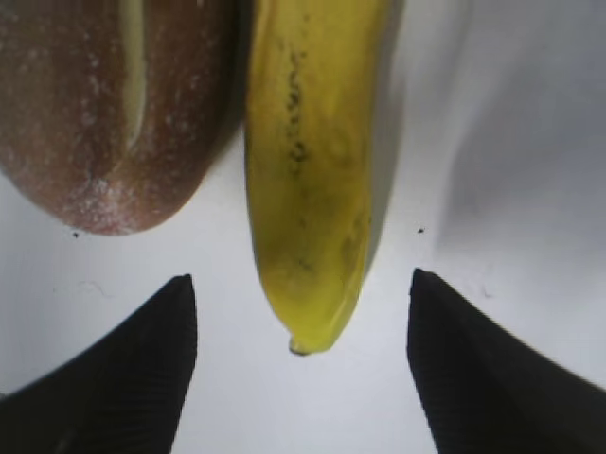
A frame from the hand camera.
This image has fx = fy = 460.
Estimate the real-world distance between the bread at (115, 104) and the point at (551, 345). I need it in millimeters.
150

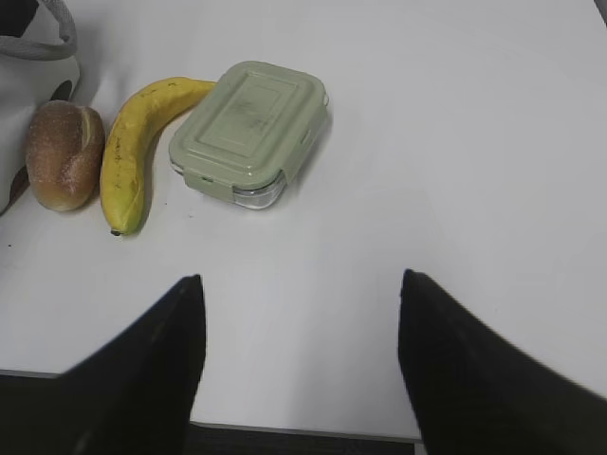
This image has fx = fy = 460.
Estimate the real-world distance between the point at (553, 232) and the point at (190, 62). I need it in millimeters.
421

